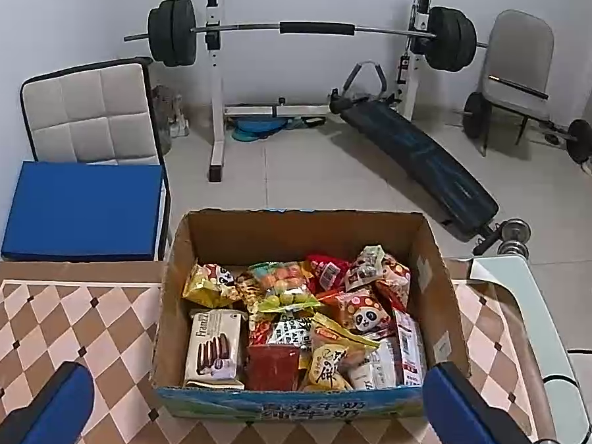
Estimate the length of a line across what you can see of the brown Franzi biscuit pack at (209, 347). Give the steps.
Real span: about 6.5 cm
Edges: (187, 346), (241, 350)
Span in the image = sqrt((241 - 187)^2 + (350 - 346)^2) = 54 px
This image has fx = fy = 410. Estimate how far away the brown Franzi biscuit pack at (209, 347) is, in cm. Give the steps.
Distance from the camera = focal length * real span / span in the image = 410 * 6.5 / 54 = 49.4 cm
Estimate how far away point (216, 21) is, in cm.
158.4
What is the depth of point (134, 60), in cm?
95.3
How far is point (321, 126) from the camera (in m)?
2.205
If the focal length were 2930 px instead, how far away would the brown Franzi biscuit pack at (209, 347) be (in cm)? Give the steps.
Distance from the camera = focal length * real span / span in the image = 2930 * 6.5 / 54 = 352.7 cm
